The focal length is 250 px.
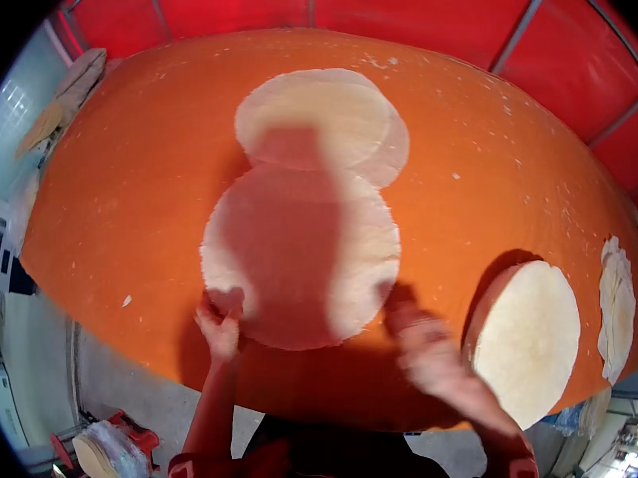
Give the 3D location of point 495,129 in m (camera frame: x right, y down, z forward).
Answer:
(0.541, -0.359, 0.564)

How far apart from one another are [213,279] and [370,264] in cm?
29.0

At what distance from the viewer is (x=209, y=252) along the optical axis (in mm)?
437

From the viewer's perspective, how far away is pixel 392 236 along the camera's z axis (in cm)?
44.8

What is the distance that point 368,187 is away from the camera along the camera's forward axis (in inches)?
18.84

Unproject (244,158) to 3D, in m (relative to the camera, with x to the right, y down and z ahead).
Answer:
(-0.162, -0.176, 0.495)

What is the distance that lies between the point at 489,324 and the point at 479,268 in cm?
13.5

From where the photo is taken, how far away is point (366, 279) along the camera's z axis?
0.423 metres

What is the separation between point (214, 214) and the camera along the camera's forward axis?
45.8cm

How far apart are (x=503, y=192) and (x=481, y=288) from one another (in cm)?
28.2

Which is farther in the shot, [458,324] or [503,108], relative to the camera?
[503,108]

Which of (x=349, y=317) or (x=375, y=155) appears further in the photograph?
(x=375, y=155)

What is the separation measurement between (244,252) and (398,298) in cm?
29.3

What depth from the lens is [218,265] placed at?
0.430 meters

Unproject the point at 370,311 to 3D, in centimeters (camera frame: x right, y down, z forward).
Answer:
(8.9, 12.7, 40.7)

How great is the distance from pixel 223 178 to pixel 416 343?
1.529 ft

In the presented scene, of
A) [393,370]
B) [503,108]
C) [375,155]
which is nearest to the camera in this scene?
[393,370]

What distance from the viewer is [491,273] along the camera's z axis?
1.402 feet

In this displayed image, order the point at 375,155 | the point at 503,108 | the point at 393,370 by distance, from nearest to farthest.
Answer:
1. the point at 393,370
2. the point at 375,155
3. the point at 503,108

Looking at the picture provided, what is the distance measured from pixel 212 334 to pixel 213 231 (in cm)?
21.4

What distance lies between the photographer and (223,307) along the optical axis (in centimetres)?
40.4

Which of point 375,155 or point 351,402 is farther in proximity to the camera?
point 375,155

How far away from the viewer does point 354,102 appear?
546mm
